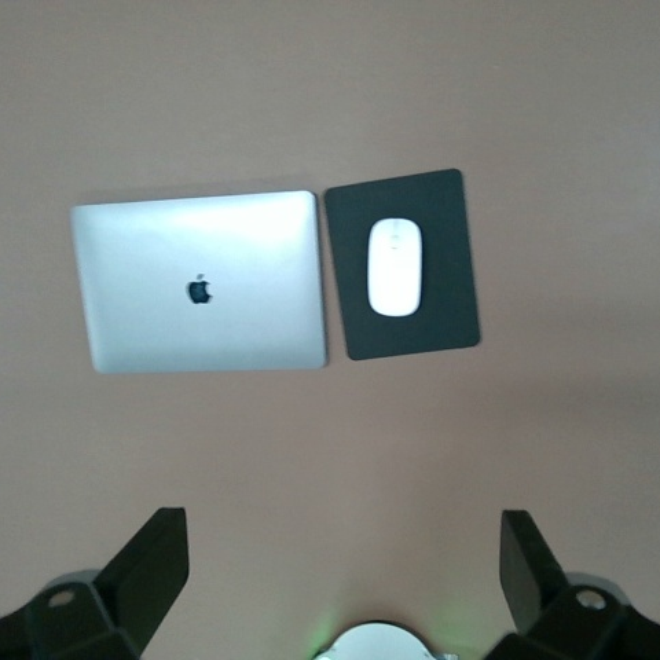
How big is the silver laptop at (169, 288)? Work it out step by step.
Actual size ~ 30.4 cm
Edge pixels: (83, 294), (319, 278)
Size in the image = sqrt((319 - 83)**2 + (294 - 278)**2) = 237 px
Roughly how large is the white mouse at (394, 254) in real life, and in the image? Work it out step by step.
Actual size ~ 11.1 cm
Edge pixels: (394, 219), (394, 315)
Size in the image = 315 - 219 = 96 px
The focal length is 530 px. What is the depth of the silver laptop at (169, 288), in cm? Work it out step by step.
Distance from the camera = focal length * actual size / size in the image = 530 * 30.4 / 237 = 68.0 cm
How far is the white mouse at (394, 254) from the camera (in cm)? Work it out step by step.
Distance from the camera = focal length * actual size / size in the image = 530 * 11.1 / 96 = 61.3 cm
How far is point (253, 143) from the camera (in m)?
0.62
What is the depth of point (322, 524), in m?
0.70
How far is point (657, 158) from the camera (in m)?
0.59
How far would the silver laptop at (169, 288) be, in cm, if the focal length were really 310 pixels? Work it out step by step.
Distance from the camera = focal length * actual size / size in the image = 310 * 30.4 / 237 = 39.8 cm
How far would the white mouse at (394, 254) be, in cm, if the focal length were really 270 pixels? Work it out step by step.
Distance from the camera = focal length * actual size / size in the image = 270 * 11.1 / 96 = 31.2 cm
